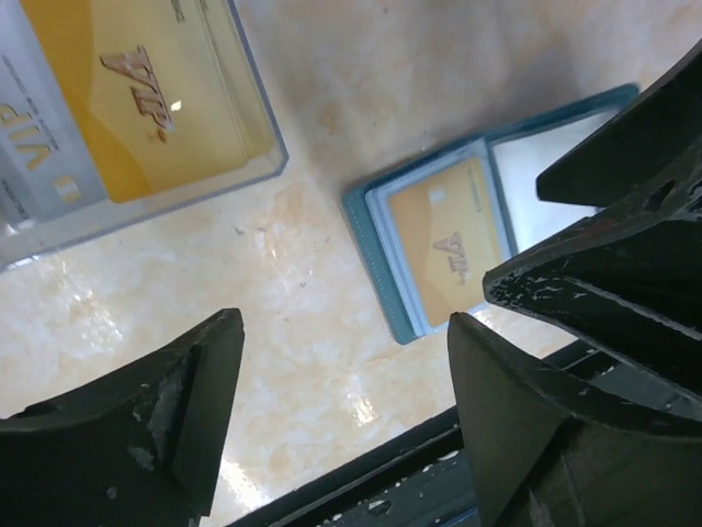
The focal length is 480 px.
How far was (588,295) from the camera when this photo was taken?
0.149 m

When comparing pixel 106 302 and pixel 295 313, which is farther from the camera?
pixel 295 313

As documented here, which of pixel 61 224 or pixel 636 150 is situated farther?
pixel 61 224

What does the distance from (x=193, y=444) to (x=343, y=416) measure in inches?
8.24

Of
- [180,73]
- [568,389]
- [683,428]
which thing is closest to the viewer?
[683,428]

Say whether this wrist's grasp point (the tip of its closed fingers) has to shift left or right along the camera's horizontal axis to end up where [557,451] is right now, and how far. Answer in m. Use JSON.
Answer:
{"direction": "right", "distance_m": 0.035}

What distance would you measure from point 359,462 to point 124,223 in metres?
0.218

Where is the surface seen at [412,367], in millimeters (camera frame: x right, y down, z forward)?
(39, 66, 303)

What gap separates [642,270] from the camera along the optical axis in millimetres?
132

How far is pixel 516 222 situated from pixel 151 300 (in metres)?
0.200

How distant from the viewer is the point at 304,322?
27.1 cm

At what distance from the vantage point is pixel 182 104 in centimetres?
17.4

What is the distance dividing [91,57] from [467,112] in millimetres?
175

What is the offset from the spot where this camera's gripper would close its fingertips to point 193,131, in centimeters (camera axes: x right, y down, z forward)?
(-5.7, -7.0, 3.0)

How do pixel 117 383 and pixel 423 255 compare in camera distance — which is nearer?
pixel 117 383

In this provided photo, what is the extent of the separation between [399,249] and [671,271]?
0.458 ft

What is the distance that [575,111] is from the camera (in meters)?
0.239

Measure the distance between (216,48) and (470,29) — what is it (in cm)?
12.9

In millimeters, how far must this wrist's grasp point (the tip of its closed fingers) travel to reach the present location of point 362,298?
126

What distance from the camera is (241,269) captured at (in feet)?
0.817

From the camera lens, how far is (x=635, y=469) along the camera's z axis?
0.054m

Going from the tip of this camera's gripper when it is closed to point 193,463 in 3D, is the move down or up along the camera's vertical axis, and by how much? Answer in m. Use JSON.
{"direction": "down", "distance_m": 0.025}

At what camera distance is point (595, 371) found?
34.8 cm

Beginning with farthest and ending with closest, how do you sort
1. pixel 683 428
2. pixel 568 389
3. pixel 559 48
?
pixel 559 48
pixel 568 389
pixel 683 428

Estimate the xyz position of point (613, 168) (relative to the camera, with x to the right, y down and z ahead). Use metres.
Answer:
(0.104, -0.037, 0.188)

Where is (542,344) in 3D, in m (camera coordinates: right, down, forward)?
(0.130, 0.055, 0.325)

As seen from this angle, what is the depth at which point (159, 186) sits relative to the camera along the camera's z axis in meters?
0.183
